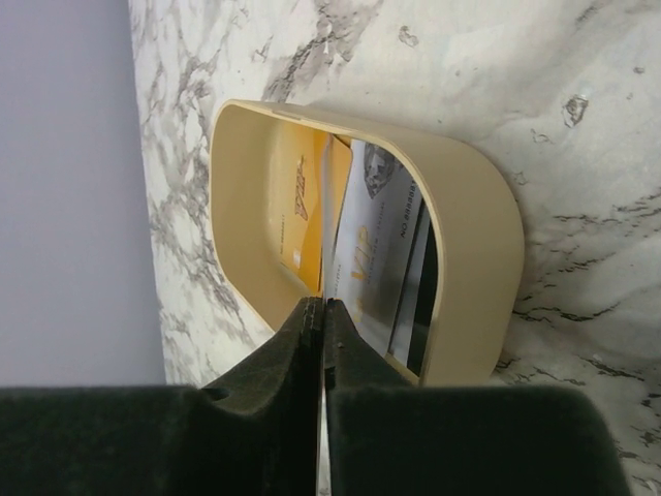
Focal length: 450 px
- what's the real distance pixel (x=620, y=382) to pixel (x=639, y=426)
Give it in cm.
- Around 1.2 cm.
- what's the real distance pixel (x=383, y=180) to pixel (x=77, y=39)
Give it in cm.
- Around 67.9 cm.
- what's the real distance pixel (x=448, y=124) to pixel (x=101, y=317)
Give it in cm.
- Around 69.6 cm.
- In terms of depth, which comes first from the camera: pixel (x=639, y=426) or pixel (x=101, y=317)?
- Pixel (x=639, y=426).
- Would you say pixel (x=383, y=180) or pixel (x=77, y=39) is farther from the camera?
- Pixel (x=77, y=39).
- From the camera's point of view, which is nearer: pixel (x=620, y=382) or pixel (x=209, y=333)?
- Pixel (x=620, y=382).
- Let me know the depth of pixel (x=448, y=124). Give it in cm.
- Around 16.4 cm.
